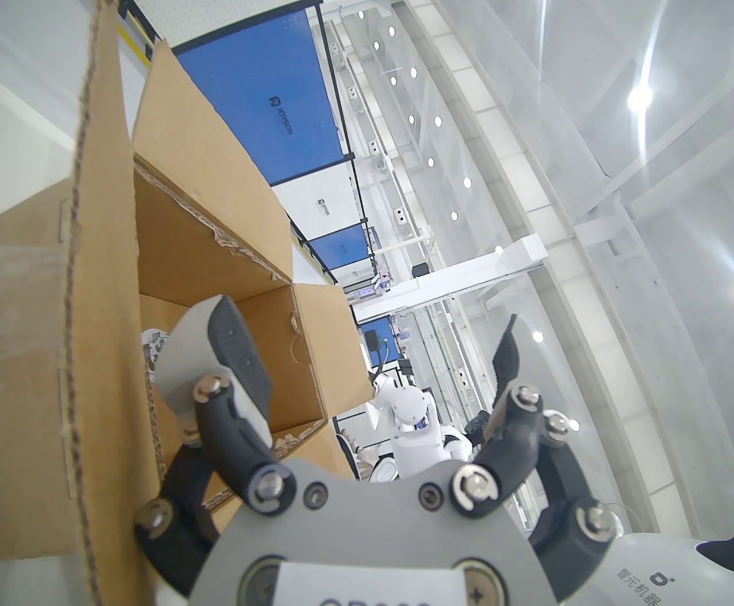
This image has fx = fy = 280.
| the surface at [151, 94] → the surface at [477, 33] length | 7.47 m |
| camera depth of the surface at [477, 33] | 5.08 m |
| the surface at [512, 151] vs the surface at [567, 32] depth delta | 1.37 m |
